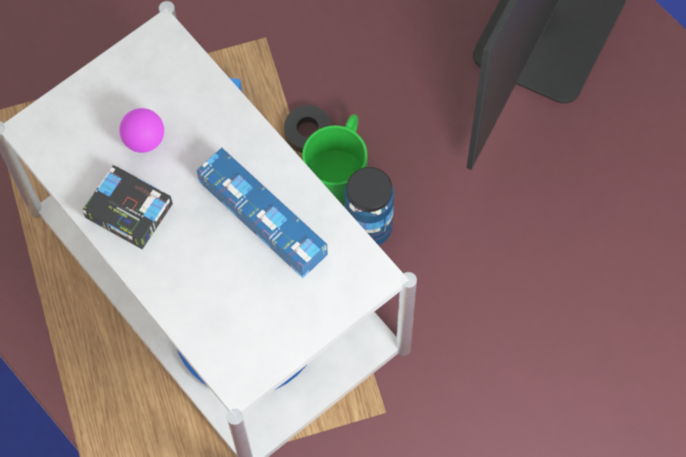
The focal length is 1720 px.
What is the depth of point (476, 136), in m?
2.297
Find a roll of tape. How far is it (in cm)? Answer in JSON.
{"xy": [301, 118], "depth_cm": 249.7}
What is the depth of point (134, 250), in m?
2.138
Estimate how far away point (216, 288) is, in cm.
211.9
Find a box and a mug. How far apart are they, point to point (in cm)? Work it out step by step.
Box: at (127, 206), depth ≈ 212.9 cm
Mug: at (336, 156), depth ≈ 249.1 cm
Offset in the image plane ≈ 26.9 cm
Depth offset = 249.1 - 212.9 = 36.2 cm
Total distance = √(offset in the image plane² + depth offset²) = √(26.9² + 36.2²) = 45.1 cm
